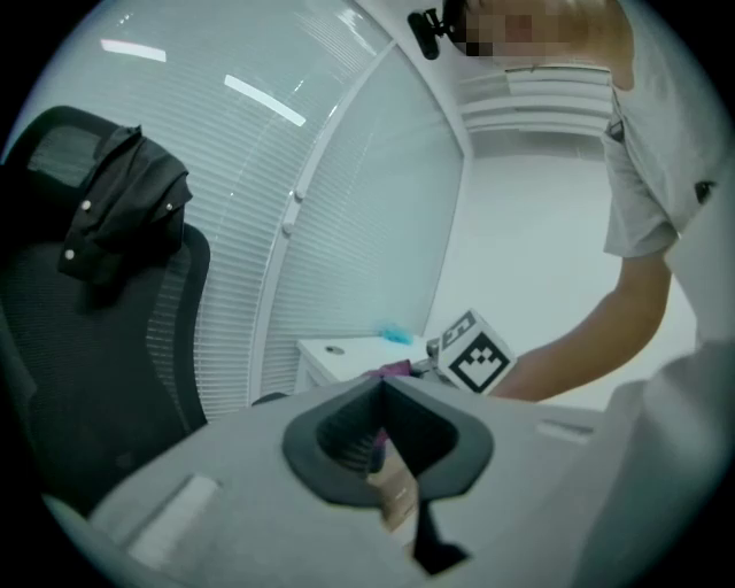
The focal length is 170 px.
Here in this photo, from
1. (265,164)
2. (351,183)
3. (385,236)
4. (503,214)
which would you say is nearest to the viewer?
(265,164)

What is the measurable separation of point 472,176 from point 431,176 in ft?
2.94

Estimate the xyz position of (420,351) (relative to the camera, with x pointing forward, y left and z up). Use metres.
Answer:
(0.827, -0.226, -0.306)

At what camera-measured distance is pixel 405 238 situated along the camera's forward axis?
904 mm

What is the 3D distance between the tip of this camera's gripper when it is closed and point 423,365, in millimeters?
156

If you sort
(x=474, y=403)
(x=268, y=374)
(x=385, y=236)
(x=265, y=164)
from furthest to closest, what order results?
(x=385, y=236) > (x=268, y=374) > (x=265, y=164) > (x=474, y=403)

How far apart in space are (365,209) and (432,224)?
0.59 meters

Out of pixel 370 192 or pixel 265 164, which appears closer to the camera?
pixel 265 164

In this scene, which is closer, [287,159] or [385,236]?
[287,159]

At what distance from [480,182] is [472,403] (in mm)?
1993

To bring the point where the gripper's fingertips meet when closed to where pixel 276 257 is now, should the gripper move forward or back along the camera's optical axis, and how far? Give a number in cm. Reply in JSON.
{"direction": "forward", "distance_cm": 35.1}

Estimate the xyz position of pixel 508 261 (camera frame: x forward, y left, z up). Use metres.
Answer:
(1.129, -1.009, 0.228)

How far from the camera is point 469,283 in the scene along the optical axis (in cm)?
124.7

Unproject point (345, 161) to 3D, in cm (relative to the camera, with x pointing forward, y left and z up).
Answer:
(55.3, 11.4, 48.3)

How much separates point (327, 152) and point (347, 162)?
0.09m

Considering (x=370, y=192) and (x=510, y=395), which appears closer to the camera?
(x=510, y=395)

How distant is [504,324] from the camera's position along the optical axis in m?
1.06

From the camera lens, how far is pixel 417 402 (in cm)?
7.4

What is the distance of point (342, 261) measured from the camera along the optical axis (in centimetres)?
65.0

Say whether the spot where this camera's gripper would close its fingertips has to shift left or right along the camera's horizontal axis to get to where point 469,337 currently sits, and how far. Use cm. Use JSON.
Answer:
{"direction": "right", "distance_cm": 8.7}

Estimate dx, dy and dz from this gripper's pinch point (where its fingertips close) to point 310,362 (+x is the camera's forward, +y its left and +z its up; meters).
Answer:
(0.379, 0.206, -0.165)

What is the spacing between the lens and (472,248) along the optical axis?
1.29 m

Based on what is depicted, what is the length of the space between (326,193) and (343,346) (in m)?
0.56

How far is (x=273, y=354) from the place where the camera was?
51.1cm

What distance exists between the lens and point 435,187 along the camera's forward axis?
1.03 metres

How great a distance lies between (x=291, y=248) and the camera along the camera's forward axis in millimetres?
500

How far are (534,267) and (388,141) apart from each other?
1.28 meters
